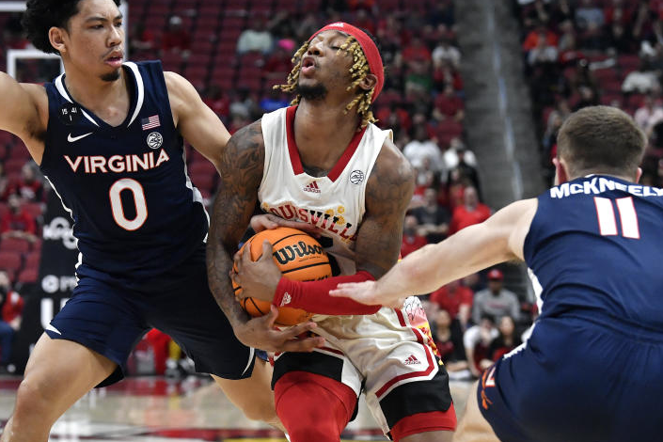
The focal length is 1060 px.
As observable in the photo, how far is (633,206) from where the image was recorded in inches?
118

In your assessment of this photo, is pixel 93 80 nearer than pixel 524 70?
Yes

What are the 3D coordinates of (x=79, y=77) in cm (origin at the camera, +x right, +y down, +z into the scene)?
(-98, -56, 413)

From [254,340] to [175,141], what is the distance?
892mm

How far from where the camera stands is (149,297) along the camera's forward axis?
414 cm

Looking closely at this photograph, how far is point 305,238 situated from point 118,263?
769 millimetres

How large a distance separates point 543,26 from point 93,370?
14.8 meters

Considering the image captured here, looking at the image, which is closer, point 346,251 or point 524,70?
point 346,251

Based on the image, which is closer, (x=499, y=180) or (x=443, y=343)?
(x=443, y=343)

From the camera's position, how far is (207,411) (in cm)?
874

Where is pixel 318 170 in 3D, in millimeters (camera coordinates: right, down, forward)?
(-50, -189, 3998)

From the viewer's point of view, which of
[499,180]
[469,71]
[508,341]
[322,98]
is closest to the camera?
[322,98]

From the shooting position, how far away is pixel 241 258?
12.5 feet

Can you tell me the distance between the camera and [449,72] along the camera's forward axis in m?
16.4

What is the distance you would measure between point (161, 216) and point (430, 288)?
1295mm

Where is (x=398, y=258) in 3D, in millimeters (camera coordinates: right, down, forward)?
(249, 138, 3966)

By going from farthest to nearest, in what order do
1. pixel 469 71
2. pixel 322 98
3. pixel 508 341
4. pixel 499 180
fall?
1. pixel 469 71
2. pixel 499 180
3. pixel 508 341
4. pixel 322 98

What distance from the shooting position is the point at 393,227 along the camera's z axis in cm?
394

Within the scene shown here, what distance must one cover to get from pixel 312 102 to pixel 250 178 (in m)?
0.36

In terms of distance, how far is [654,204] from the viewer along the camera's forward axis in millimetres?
2993

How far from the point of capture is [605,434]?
280 centimetres

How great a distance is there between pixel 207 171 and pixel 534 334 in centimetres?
1234

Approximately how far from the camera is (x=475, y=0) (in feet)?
66.4
